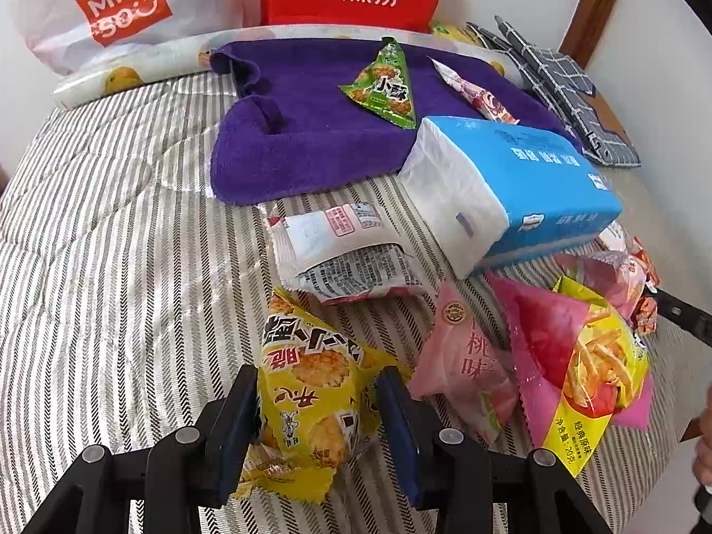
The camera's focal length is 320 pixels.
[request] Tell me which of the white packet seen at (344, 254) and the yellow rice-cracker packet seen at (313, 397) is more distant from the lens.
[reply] The white packet is the farther one.
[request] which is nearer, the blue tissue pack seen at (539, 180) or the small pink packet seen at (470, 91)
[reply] Looks like the blue tissue pack.
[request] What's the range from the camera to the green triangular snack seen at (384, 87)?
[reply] About 22.8 centimetres from the camera.
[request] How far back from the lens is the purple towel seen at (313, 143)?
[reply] That's 17.0 centimetres.
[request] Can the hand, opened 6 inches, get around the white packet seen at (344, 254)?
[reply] yes
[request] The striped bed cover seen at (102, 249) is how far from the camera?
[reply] 16.5 centimetres.
